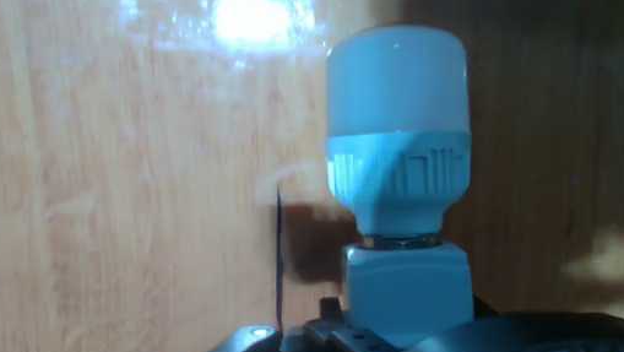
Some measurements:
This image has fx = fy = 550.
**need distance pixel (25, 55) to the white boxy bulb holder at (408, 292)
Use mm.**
180 mm

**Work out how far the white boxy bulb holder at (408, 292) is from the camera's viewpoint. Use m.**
0.142 m

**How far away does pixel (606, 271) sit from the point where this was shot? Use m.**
0.252 m

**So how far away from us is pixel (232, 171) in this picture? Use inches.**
9.4 in

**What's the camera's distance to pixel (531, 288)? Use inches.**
10.0 in

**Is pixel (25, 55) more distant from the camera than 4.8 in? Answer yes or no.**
yes

